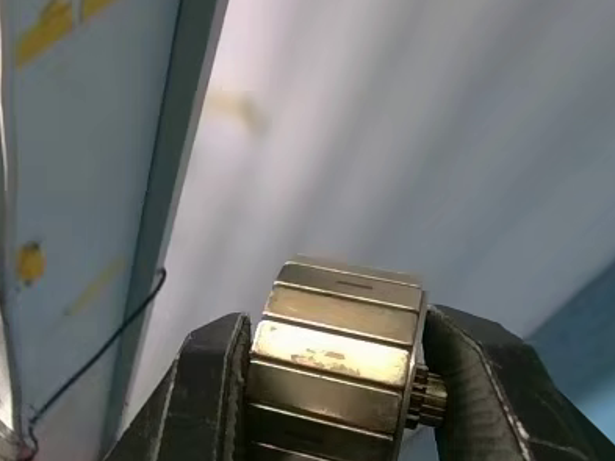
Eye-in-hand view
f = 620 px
How far off is point (x=526, y=30) from point (x=465, y=347) (inches)?
Answer: 18.1 inches
If I'm looking through this camera, how far away is point (x=606, y=211) (inches)?
Answer: 21.4 inches
distance from camera to point (x=526, y=30) (inches)?
Answer: 19.1 inches
Report the depth value at point (x=293, y=21). I need it in inches.
Answer: 22.0 inches
